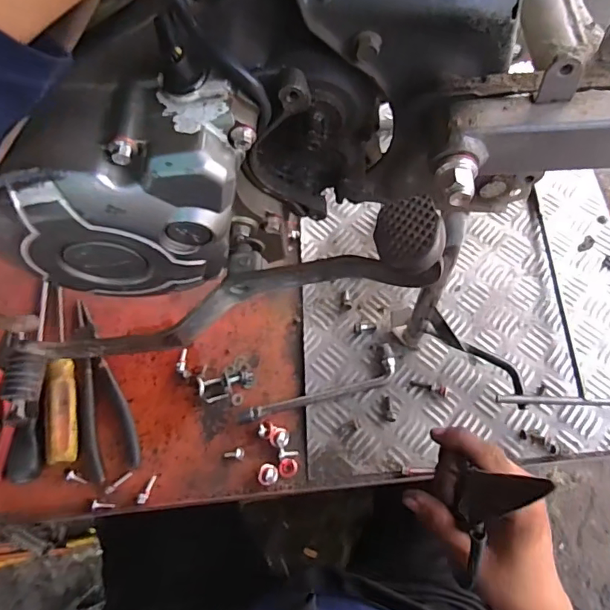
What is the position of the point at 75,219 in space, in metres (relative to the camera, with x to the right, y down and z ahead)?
(-0.108, -0.043, 0.260)

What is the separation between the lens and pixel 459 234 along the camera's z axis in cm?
42.4

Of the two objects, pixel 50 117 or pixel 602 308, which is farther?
pixel 602 308

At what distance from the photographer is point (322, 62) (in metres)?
0.29

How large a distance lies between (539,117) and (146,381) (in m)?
0.50

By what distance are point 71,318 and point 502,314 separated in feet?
1.69

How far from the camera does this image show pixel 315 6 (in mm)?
249

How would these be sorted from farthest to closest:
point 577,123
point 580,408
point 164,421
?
point 164,421
point 580,408
point 577,123

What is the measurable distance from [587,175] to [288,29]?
508mm

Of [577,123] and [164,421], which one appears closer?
[577,123]

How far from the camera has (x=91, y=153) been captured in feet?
0.82

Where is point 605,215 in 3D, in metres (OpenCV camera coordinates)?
(0.390, -0.116, 0.580)

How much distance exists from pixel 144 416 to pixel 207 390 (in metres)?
0.07

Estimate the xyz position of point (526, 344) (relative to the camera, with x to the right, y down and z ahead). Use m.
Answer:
(0.260, 0.045, 0.543)

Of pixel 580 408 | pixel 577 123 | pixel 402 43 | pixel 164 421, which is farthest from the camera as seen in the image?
pixel 164 421

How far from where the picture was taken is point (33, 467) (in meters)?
0.56

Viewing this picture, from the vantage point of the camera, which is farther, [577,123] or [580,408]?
[580,408]

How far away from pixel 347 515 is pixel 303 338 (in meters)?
0.50

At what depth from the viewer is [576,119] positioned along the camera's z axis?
9.36 inches

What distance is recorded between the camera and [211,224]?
27.5 cm

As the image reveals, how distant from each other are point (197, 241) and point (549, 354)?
428mm

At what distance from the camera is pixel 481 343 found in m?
0.55

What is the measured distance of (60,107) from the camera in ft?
0.83
